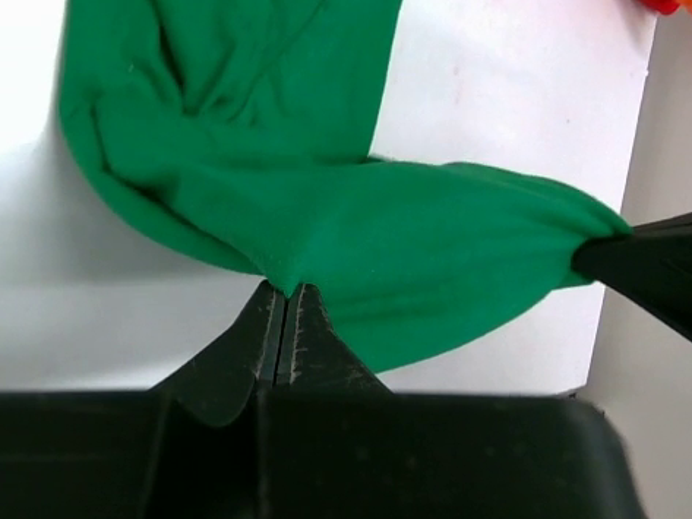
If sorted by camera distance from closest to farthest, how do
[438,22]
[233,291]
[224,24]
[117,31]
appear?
1. [117,31]
2. [224,24]
3. [233,291]
4. [438,22]

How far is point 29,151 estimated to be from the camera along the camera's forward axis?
22.5 cm

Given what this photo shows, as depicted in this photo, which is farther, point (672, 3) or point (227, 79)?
point (672, 3)

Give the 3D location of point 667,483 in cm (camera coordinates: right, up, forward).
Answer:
(39.6, -27.6, 74.3)

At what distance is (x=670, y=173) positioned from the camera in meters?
0.73

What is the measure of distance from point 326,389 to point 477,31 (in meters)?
0.41

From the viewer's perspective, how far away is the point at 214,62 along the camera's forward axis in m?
0.28

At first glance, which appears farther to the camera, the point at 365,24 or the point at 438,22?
the point at 438,22

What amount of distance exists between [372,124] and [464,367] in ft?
0.84

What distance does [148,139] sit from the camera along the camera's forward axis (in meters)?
0.26

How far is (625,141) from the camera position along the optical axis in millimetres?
692

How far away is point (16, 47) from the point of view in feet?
0.70

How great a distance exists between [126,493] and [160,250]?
25.9 centimetres

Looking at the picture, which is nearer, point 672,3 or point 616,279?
point 616,279

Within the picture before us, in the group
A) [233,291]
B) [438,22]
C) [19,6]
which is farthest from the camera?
[438,22]

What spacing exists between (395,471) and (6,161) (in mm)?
239

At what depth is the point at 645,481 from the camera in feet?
2.48

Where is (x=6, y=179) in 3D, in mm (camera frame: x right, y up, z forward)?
(-137, 32, 221)

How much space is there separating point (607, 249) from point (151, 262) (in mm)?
221

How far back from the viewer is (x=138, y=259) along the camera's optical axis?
272 mm

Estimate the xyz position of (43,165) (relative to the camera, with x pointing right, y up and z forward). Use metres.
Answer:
(-0.127, 0.039, 0.231)

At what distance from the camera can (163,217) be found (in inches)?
9.82

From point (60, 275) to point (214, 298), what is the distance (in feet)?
0.28
